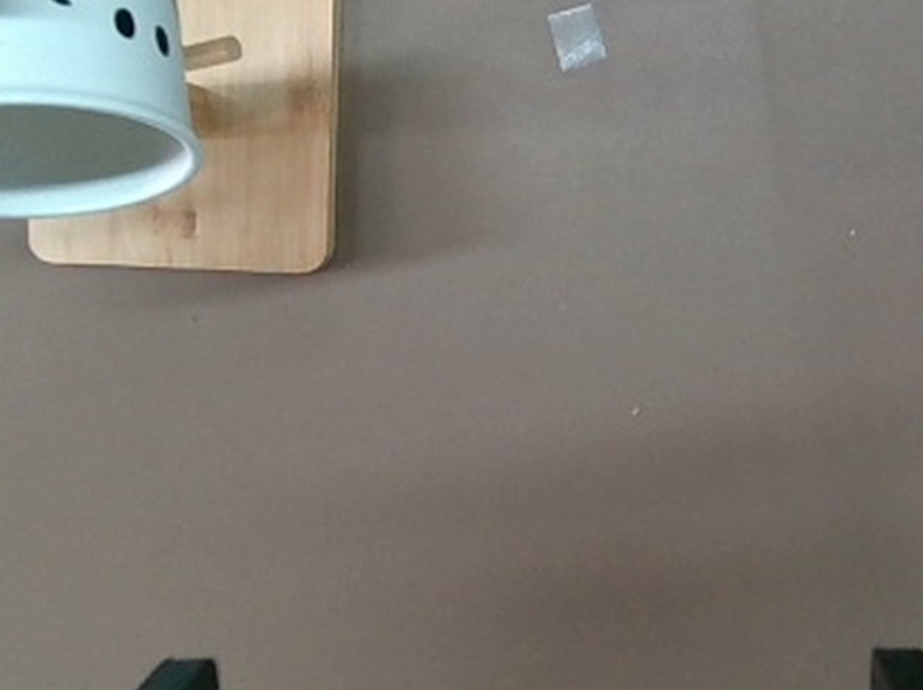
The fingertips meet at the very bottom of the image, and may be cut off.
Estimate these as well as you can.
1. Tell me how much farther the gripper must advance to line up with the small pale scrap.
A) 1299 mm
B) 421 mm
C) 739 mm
B
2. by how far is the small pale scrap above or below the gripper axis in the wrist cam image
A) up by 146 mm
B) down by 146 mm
A
